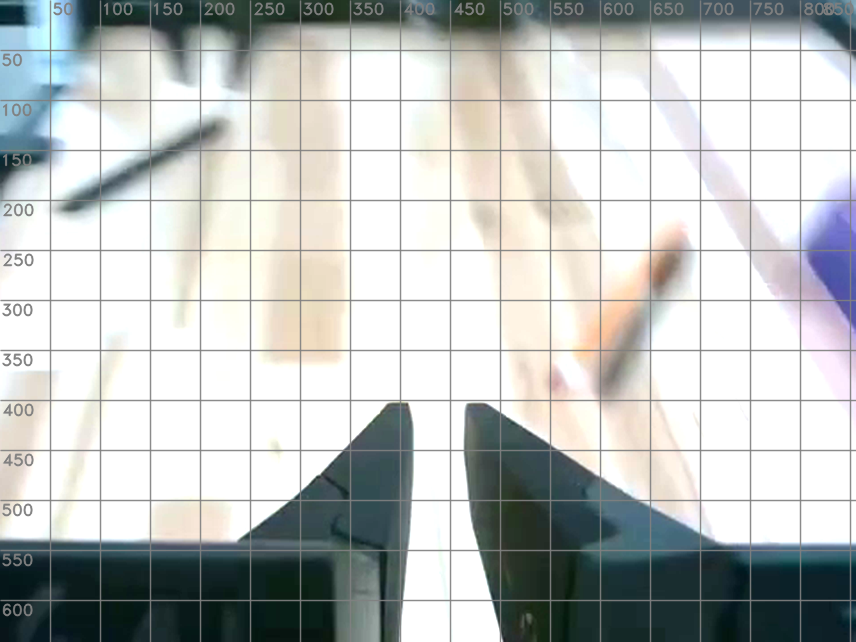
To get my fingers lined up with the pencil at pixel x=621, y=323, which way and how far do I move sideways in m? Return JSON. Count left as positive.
{"left_m": -0.128}
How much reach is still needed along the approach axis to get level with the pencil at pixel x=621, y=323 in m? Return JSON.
{"value_m": 0.221}
